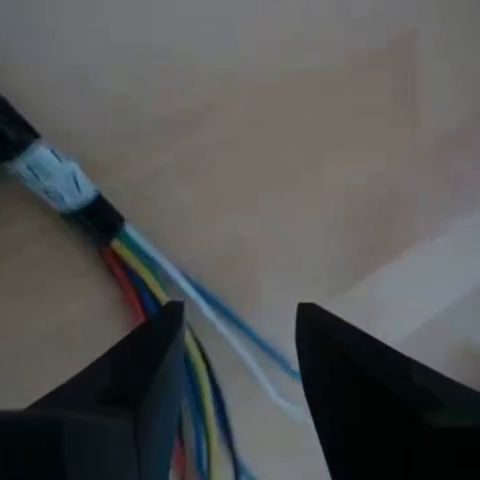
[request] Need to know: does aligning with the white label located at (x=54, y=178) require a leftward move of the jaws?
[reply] yes
